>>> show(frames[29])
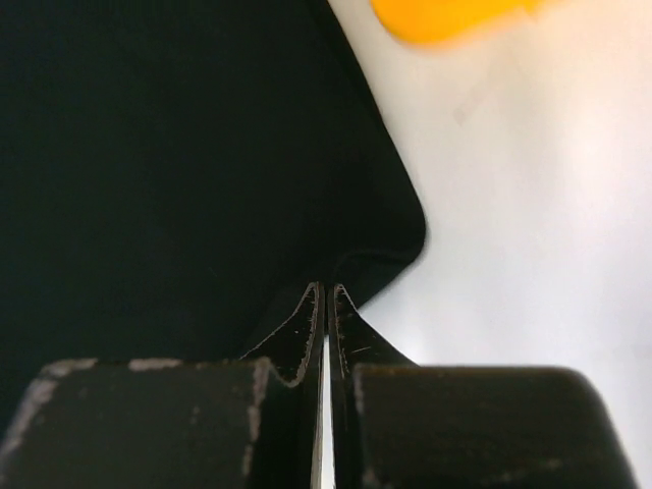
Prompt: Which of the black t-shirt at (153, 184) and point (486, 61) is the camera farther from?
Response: black t-shirt at (153, 184)

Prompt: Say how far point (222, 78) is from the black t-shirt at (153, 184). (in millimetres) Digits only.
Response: 67

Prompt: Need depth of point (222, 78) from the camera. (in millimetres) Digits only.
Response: 182

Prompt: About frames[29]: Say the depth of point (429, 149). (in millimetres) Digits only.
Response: 172

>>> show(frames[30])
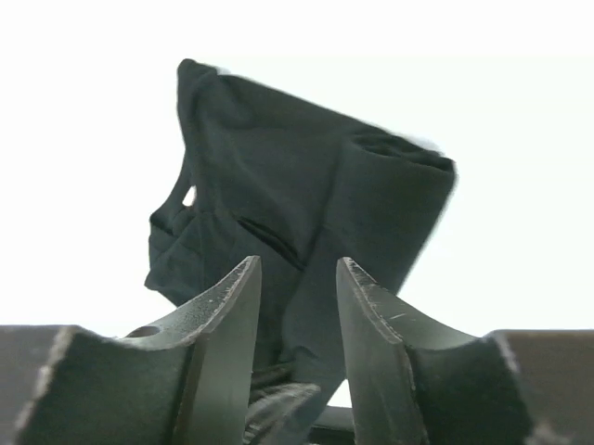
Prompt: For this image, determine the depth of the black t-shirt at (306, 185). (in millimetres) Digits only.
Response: 270

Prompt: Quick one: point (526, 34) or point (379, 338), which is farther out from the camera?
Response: point (526, 34)

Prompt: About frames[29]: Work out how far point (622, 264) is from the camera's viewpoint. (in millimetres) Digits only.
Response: 167

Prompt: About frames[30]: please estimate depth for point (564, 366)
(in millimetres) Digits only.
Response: 32

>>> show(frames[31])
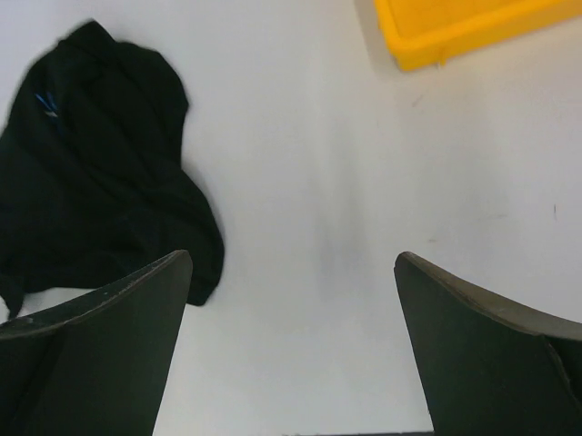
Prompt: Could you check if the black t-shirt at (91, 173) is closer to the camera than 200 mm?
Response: No.

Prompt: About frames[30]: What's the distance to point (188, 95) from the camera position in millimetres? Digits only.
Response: 298

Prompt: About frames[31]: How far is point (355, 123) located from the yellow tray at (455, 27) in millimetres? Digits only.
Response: 117

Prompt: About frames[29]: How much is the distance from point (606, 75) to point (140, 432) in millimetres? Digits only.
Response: 187

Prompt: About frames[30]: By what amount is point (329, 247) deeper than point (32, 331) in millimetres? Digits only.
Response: 233

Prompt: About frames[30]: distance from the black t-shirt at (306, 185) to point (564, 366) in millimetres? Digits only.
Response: 242

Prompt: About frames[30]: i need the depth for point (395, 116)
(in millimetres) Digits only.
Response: 238

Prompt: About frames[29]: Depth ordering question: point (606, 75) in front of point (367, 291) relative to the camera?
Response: Yes.

